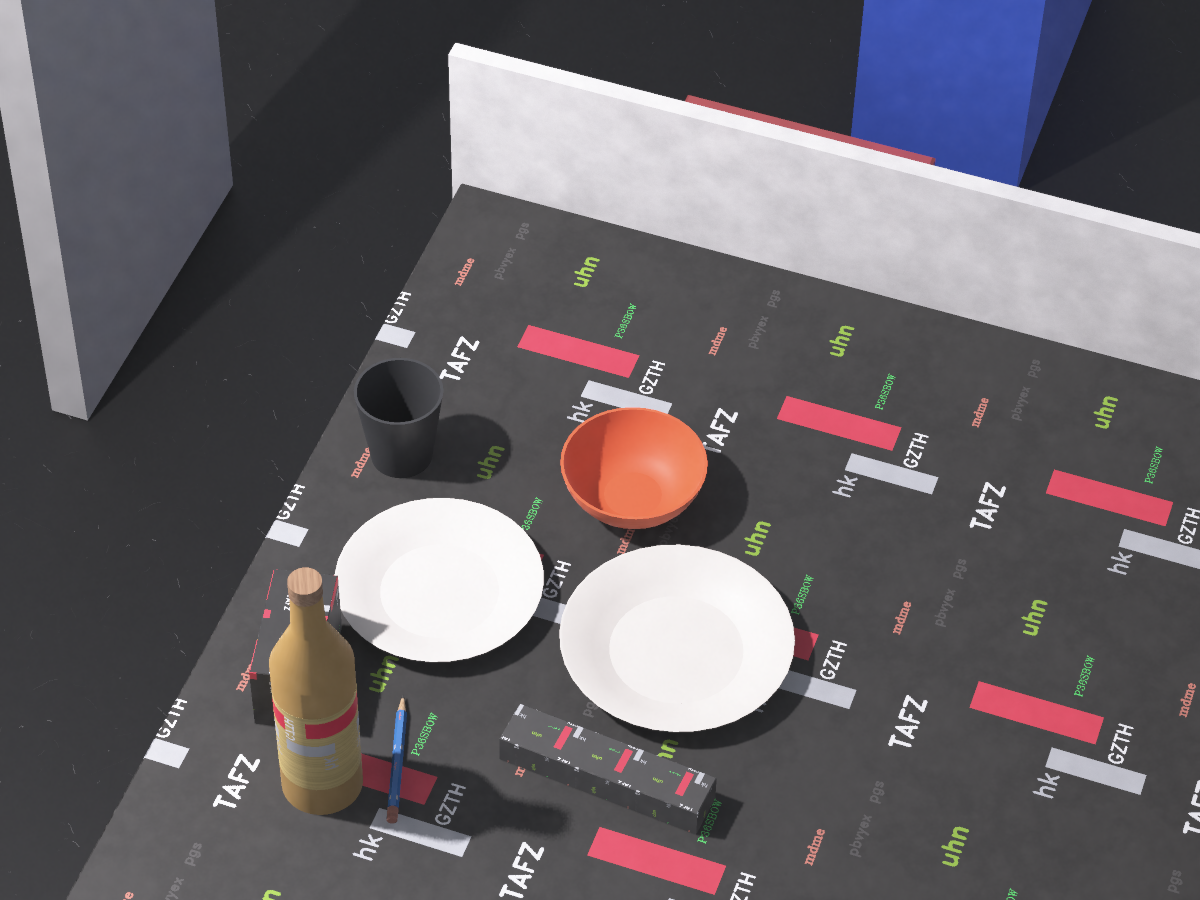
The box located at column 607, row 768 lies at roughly 3.0 metres from the camera.
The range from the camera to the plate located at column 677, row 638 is 3.2 metres.
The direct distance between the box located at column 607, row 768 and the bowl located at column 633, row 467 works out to 0.4 metres.
